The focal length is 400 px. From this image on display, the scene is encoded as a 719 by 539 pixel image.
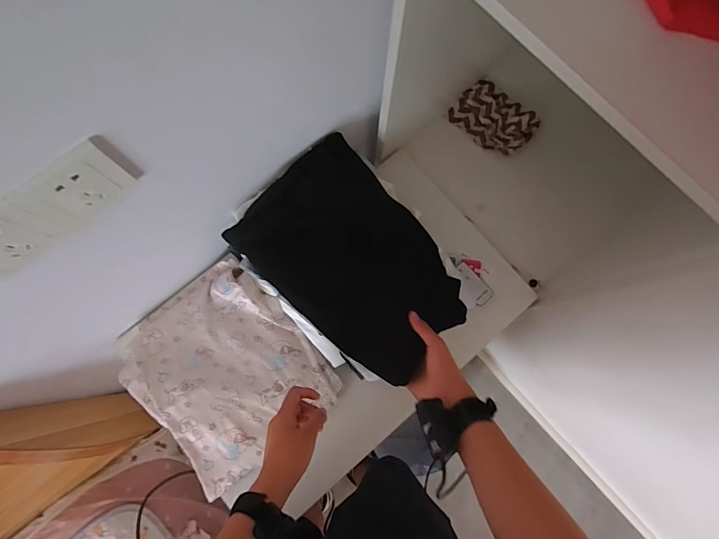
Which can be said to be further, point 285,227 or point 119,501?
point 119,501

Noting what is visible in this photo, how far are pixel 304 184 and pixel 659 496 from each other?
1.14 m

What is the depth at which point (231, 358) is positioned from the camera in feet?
2.26

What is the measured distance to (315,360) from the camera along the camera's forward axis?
69.5 centimetres

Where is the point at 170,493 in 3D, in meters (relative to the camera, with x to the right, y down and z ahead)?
(-0.449, 0.533, 0.944)

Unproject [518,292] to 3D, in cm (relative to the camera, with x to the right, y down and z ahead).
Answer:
(30.5, 4.5, 76.4)

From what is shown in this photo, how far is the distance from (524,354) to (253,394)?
77.1cm

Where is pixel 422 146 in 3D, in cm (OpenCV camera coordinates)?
(13.4, -26.2, 84.8)

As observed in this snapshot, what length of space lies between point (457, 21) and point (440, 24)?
0.04 meters

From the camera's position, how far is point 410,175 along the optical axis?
2.590ft

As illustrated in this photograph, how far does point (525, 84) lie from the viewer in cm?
81.4

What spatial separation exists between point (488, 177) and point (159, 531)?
1058 millimetres

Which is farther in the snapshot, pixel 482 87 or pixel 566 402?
pixel 566 402

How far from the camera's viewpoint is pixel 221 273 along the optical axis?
2.403 feet

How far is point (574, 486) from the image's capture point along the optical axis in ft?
4.37

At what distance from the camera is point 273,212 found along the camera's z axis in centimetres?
64.0

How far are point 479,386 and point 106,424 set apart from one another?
3.646 feet

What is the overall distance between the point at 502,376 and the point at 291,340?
854 mm

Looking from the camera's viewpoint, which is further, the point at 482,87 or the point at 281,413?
the point at 482,87

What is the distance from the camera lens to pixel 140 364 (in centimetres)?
70.0

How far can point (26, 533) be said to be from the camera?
2.763 ft

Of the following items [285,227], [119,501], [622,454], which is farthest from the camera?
[622,454]

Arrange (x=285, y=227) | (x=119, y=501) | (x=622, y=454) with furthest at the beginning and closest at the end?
(x=622, y=454) > (x=119, y=501) > (x=285, y=227)
